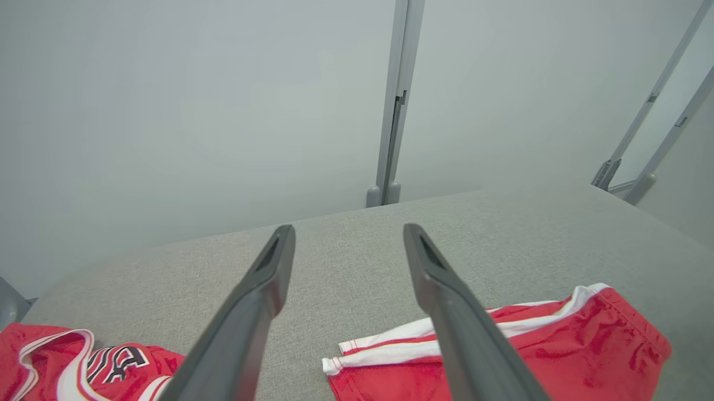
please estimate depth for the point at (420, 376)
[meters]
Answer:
Approximately 0.25 meters.
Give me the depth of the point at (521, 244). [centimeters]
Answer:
Approximately 43 centimeters.
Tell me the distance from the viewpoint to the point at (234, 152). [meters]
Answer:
Approximately 0.60 meters.
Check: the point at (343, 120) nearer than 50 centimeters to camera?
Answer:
Nope.
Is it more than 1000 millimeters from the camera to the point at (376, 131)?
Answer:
Nope.
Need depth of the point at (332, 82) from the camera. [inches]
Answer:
Approximately 23 inches.
